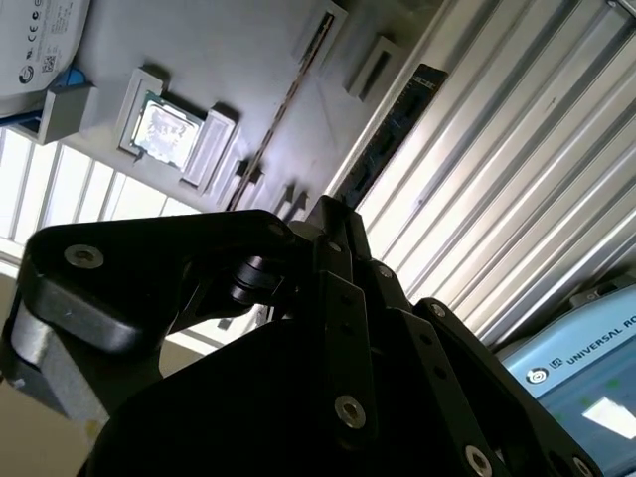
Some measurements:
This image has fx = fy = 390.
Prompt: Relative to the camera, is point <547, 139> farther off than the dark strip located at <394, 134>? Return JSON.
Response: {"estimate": true}

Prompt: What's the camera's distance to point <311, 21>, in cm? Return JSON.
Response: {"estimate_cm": 22.3}

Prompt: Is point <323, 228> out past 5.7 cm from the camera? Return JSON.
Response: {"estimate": true}

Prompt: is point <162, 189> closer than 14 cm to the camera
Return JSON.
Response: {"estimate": false}

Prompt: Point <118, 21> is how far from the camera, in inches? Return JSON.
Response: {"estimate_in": 8.8}

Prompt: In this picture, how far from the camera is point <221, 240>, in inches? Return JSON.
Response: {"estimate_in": 3.7}

